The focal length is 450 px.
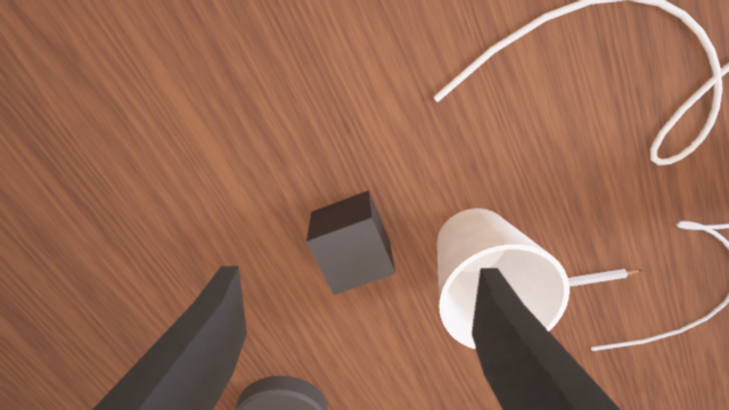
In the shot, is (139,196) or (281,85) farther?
(139,196)

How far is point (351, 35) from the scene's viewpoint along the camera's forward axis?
1.004 feet

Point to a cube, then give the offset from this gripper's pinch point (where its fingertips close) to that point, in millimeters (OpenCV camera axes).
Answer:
(350,243), offset (-9, 0, 194)

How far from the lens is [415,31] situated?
306mm

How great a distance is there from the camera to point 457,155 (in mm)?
344

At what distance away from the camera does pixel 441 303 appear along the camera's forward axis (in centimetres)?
30.0

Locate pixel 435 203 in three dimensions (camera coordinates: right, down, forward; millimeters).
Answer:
(57, -1, 360)

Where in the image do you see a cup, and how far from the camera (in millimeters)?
(516, 265), 358 millimeters

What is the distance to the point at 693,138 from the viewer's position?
0.345 m

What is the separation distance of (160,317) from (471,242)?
276mm

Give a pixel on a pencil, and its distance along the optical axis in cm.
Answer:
(601, 276), 38.7 cm

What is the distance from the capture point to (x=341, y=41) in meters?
0.307

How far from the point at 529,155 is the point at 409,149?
9.2 centimetres

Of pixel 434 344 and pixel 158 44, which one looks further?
pixel 434 344

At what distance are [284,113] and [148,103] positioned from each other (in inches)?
3.74

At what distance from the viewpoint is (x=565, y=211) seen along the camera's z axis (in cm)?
36.7

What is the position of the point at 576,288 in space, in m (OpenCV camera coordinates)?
(0.187, 0.074, 0.399)

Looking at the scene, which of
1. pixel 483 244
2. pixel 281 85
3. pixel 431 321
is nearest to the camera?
pixel 483 244

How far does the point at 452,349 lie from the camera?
42.3 cm

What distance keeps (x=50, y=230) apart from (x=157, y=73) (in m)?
0.160
